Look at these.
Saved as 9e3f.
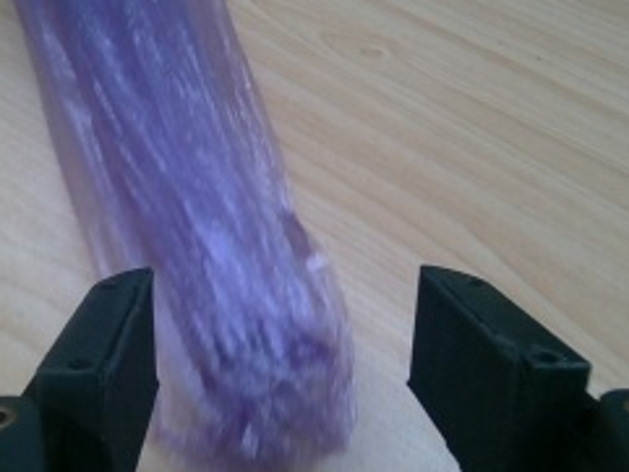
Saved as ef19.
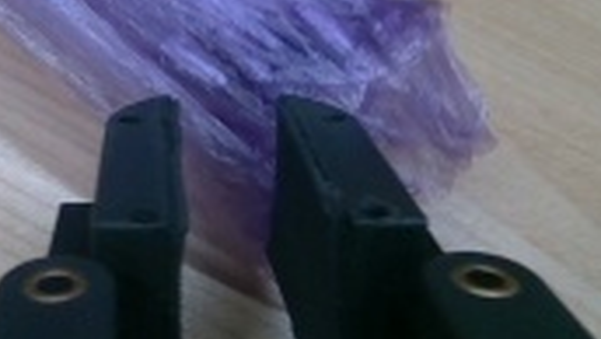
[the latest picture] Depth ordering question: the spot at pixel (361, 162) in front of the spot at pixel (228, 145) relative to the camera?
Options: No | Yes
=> Yes
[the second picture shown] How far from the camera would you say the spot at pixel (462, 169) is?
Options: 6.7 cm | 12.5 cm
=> 12.5 cm
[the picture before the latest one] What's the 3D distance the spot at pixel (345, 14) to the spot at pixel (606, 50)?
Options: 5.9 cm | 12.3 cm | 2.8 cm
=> 12.3 cm
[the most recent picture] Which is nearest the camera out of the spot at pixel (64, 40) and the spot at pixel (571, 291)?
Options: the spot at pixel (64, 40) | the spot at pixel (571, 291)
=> the spot at pixel (64, 40)
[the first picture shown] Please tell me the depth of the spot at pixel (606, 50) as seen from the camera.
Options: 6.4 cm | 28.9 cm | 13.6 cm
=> 28.9 cm
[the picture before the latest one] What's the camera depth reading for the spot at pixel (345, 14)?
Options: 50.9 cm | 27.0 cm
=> 27.0 cm
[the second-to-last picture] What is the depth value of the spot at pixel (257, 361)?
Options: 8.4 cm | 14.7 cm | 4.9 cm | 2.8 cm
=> 14.7 cm
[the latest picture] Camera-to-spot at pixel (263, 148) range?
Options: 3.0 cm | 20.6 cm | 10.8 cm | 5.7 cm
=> 10.8 cm
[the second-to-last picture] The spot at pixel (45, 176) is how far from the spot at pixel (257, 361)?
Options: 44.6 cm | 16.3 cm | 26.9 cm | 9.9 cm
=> 9.9 cm
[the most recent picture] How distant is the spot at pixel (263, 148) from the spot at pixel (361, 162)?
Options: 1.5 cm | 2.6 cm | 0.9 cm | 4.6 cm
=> 2.6 cm
